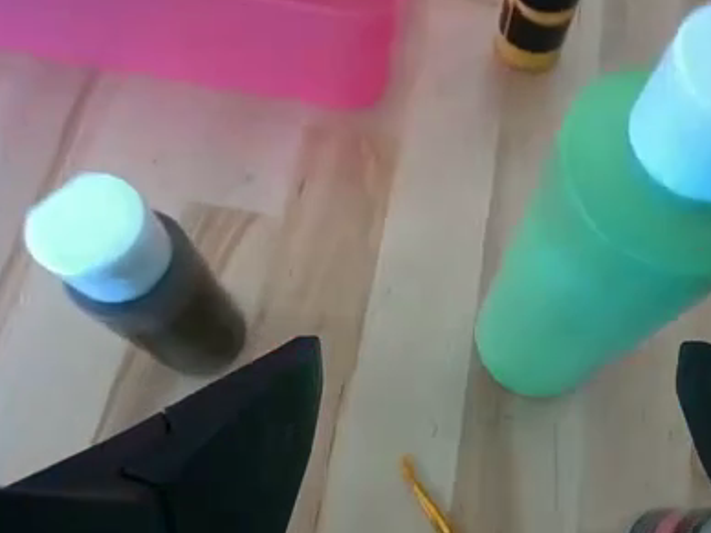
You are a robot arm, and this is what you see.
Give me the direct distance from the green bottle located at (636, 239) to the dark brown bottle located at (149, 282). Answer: about 12.0 cm
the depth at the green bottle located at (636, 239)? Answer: about 10.2 cm
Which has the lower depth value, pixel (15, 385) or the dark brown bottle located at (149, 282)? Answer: the dark brown bottle located at (149, 282)
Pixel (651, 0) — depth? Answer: about 29.6 cm
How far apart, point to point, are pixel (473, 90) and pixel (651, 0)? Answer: about 11.9 cm
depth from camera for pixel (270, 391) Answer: about 8.7 cm
